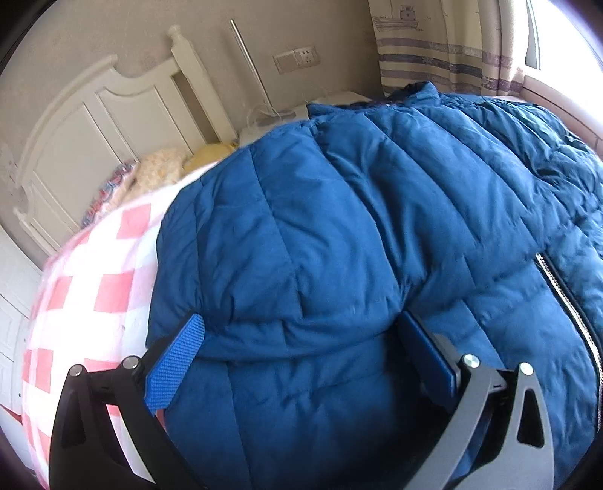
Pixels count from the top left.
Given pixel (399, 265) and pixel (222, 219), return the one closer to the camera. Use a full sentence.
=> Between pixel (399, 265) and pixel (222, 219), the one that comes first in depth is pixel (399, 265).
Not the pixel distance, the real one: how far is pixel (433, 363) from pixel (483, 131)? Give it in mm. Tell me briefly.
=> distance from pixel (433, 363) to pixel (483, 131) is roughly 183 mm
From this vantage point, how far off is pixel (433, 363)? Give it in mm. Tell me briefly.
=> The camera is separated from pixel (433, 363) by 69 mm.
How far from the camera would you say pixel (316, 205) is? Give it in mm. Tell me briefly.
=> The picture puts pixel (316, 205) at a depth of 118 mm.
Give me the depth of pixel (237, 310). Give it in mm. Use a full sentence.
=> The distance between the camera and pixel (237, 310) comes out to 98 mm.
